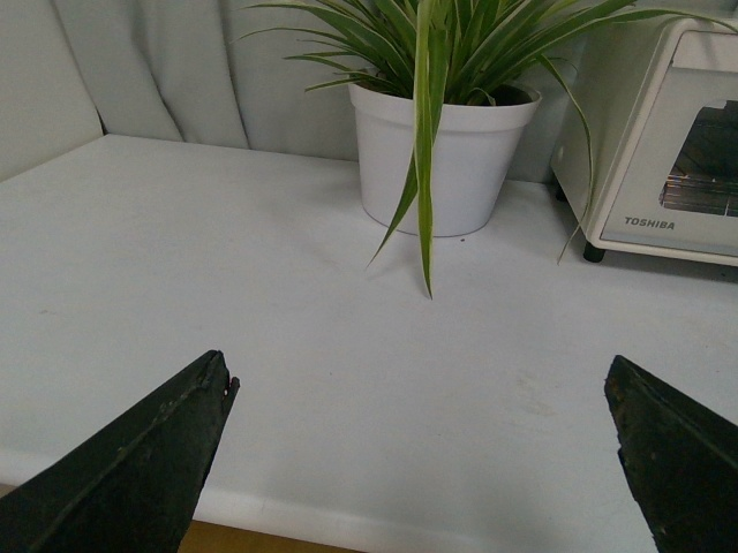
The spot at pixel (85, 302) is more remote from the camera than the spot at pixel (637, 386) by 25.4 cm.
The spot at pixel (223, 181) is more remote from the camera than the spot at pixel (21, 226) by 11.7 cm.
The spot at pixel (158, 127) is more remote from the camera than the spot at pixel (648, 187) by 27.2 cm.
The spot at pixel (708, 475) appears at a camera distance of 7.2 cm.
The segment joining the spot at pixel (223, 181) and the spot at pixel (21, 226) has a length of 20.6 cm.
